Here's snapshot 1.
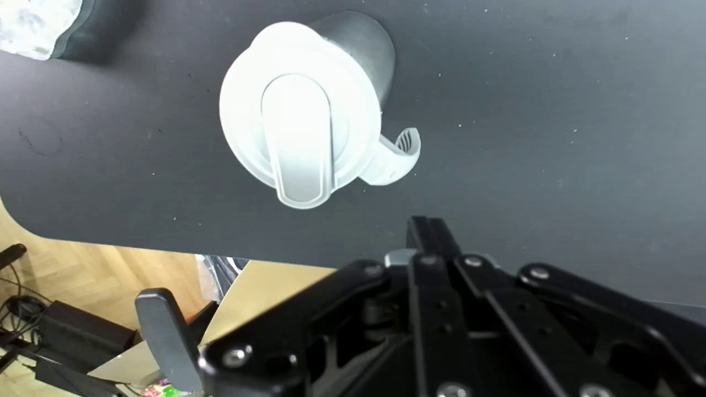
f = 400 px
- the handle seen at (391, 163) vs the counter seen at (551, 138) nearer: the handle
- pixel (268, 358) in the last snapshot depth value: 3.4 inches
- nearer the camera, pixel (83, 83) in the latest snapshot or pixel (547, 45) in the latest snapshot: pixel (547, 45) in the latest snapshot
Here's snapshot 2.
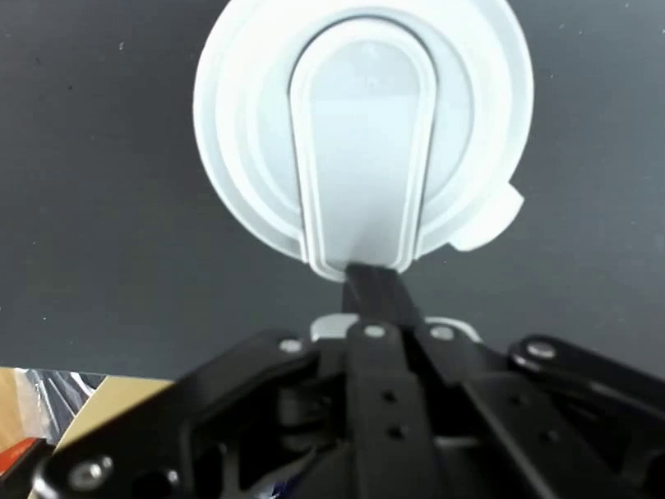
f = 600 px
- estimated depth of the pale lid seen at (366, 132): 6.1 inches
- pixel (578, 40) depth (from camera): 15.0 inches
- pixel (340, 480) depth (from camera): 3.5 inches
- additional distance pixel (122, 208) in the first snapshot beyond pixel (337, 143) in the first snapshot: 12.8 inches
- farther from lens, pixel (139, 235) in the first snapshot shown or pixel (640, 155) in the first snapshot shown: pixel (139, 235) in the first snapshot shown
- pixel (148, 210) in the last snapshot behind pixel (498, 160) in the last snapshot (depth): 9.8 inches
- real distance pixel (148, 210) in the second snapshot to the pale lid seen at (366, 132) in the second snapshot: 11.5 inches
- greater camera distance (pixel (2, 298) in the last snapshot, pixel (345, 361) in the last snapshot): pixel (2, 298) in the last snapshot
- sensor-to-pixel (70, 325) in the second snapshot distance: 17.7 inches
